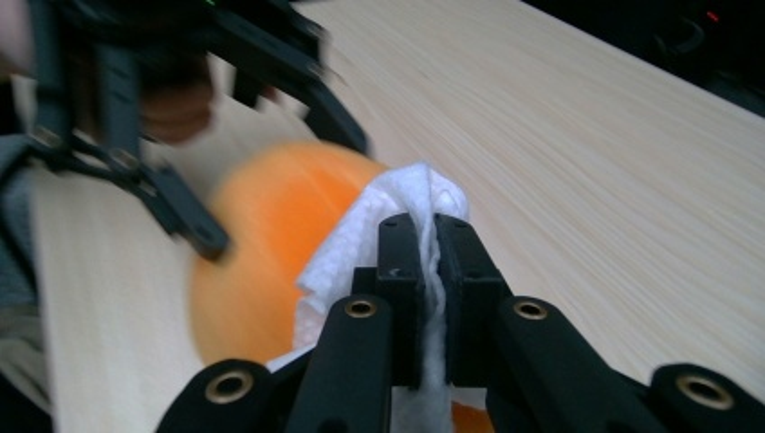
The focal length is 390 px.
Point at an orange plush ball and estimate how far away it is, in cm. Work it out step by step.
Pixel: (282, 201)
Opposite edges: (205, 362), (320, 143)
Apparent span = √((320 - 205)² + (362 - 143)²) = 247 px
True span ≈ 8.2 cm
Depth = focal length · true span / apparent span = 390 · 8.2 / 247 = 12.9 cm
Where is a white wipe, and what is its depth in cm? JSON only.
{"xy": [410, 190], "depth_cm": 11.5}
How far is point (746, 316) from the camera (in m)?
0.236
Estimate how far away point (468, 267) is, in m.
0.077
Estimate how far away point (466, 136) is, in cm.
34.2
